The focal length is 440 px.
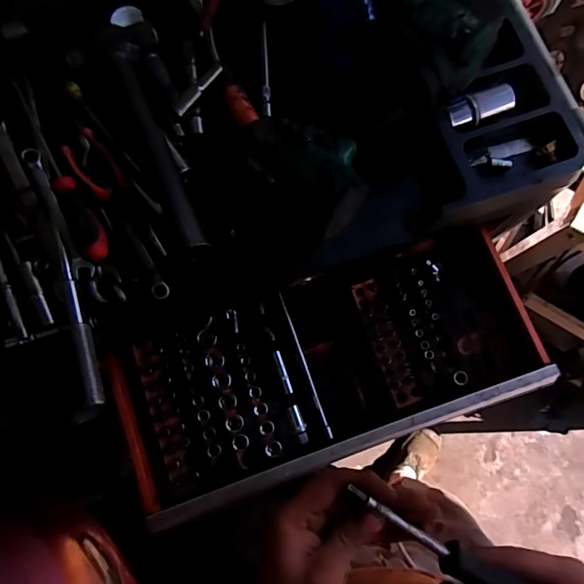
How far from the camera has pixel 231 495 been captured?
1.894ft

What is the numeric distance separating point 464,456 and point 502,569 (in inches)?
40.41

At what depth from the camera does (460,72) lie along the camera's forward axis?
17.24 inches

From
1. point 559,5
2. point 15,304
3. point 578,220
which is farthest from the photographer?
point 559,5

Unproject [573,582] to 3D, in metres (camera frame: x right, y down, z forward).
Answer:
(0.198, 0.205, 0.306)

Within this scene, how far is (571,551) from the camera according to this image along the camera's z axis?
3.860ft

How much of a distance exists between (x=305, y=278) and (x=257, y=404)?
8.41 inches

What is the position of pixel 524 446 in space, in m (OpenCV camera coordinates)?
(0.660, 0.440, 1.236)

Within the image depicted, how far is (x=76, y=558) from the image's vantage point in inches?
27.60

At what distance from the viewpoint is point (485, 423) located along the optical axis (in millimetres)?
1244

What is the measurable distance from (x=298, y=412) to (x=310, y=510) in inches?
13.03

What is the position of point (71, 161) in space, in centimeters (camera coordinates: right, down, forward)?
(-24.1, -14.2, 47.5)

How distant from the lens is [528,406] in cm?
125.4

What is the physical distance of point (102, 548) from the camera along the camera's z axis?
761 millimetres

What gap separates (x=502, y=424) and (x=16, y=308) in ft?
4.075

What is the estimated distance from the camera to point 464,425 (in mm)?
1240

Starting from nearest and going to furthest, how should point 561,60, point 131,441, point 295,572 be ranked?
point 295,572 → point 131,441 → point 561,60

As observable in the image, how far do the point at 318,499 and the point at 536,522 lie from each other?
121.3cm

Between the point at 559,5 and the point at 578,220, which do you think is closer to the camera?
the point at 578,220

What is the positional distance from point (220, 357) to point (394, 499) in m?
0.386

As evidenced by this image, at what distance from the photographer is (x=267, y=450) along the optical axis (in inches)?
23.79

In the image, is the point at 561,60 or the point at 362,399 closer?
the point at 362,399

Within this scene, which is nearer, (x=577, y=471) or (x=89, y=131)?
(x=89, y=131)
